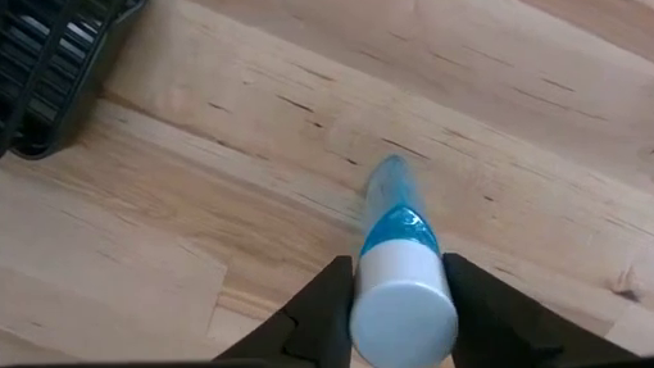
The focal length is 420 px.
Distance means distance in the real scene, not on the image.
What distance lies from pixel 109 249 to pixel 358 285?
0.14 meters

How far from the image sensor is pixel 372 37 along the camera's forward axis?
5.98 inches

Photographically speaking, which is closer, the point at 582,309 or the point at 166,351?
the point at 582,309

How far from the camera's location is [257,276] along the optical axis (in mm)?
181

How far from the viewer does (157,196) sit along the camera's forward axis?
6.93 inches

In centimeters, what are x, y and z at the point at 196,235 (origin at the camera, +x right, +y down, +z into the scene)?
(-5.4, 2.2, 17.9)

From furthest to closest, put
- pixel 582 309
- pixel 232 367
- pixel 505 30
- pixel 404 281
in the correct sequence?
1. pixel 582 309
2. pixel 505 30
3. pixel 404 281
4. pixel 232 367

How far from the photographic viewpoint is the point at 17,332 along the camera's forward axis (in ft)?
0.66

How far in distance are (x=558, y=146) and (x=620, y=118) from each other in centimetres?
2.5

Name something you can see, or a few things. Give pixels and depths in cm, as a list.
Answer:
- upright blue tube [395,273]: 8.1 cm

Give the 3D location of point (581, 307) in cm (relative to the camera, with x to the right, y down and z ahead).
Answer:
(11.1, 5.4, 17.0)

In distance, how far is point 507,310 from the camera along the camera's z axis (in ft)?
0.23

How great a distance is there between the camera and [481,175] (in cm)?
16.0

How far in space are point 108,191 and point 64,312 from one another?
0.211ft

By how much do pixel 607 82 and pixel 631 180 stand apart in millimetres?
41

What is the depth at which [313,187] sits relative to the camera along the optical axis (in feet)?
0.55

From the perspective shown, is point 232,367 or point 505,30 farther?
point 505,30

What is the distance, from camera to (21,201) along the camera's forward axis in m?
0.18
